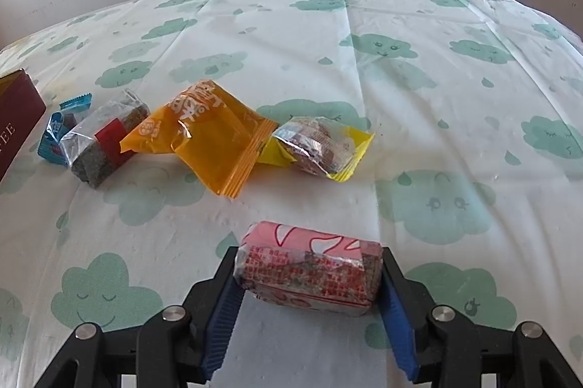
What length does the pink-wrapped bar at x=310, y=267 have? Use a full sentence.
The maximum extent of the pink-wrapped bar at x=310, y=267 is roughly 1.9 inches.

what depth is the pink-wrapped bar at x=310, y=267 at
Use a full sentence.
In camera coordinates, the pink-wrapped bar at x=310, y=267 has a depth of 3.8 inches.

